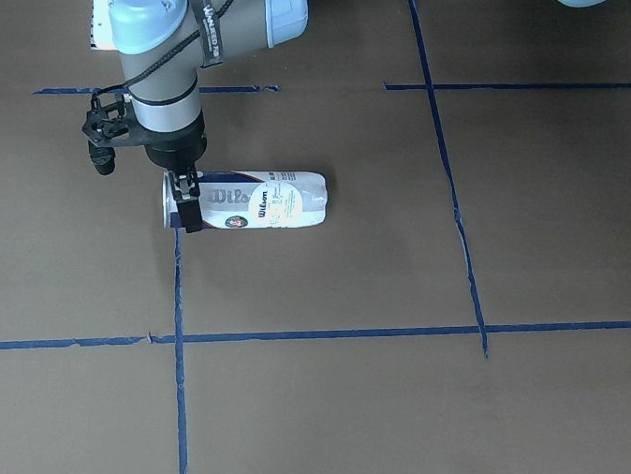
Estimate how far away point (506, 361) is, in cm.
84.4
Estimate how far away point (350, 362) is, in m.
0.832
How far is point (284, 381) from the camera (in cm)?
81.5
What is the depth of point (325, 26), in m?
1.063
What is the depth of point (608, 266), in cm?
90.2
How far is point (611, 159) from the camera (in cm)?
97.6
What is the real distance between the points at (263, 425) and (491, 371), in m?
0.308
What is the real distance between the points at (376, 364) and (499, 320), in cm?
18.3
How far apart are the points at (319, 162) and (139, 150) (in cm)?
26.6
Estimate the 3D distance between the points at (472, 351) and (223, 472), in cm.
36.0
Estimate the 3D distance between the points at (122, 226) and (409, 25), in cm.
58.9
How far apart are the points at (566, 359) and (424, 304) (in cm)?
19.3
